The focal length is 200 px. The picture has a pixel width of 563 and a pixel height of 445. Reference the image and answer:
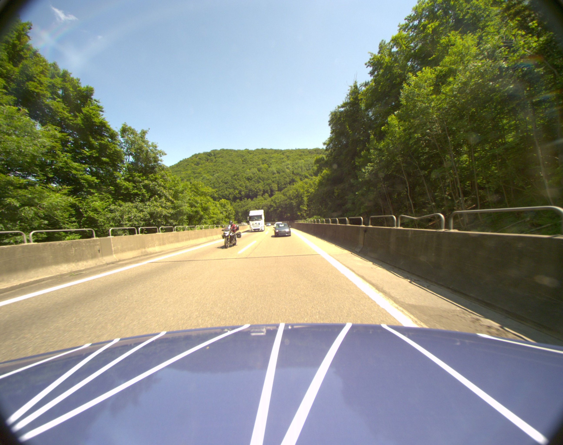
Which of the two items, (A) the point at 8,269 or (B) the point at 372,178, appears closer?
(A) the point at 8,269

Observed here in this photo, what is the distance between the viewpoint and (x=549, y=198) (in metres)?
17.4

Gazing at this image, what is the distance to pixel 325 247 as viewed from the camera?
12.5 meters

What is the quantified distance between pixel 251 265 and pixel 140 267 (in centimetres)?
501

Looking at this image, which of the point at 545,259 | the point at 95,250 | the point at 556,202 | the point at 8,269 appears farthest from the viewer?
the point at 556,202

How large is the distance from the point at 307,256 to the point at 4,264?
9830 mm

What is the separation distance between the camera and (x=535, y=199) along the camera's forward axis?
1850 cm

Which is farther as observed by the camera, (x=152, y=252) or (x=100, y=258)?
(x=152, y=252)

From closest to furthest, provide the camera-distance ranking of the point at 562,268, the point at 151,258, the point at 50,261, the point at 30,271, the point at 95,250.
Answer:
the point at 562,268, the point at 30,271, the point at 50,261, the point at 95,250, the point at 151,258

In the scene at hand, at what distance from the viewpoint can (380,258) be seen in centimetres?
690

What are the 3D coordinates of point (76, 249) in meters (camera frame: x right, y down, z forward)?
(-7.74, 0.92, 7.42)

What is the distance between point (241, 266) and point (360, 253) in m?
5.04

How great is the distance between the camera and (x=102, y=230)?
18820 millimetres

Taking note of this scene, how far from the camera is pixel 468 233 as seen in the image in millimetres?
20938

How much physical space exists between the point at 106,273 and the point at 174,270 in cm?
263

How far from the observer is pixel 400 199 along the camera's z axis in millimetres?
36432

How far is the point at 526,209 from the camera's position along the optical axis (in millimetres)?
18040

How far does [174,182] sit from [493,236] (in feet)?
109

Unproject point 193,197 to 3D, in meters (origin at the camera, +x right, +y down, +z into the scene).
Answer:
(-12.93, -3.93, 28.66)

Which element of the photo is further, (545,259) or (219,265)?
(219,265)

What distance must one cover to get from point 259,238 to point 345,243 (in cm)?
1150

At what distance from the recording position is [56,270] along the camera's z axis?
6.69 m

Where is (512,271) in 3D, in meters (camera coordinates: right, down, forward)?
(3.42, 0.70, 2.94)
